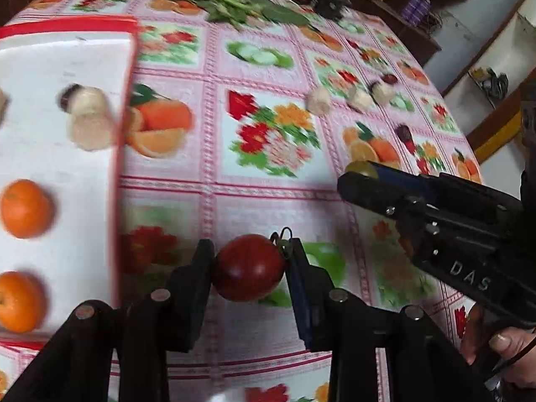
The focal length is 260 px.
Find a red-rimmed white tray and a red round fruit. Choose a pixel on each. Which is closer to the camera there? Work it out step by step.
Red-rimmed white tray: pixel (35, 123), depth ≈ 15.4 cm
Red round fruit: pixel (247, 270), depth ≈ 9.6 cm
Comparison: 9.6 < 15.4
Closer to the camera: red round fruit
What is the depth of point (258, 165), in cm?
20.4
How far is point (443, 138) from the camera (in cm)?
34.7
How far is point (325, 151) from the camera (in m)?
0.237
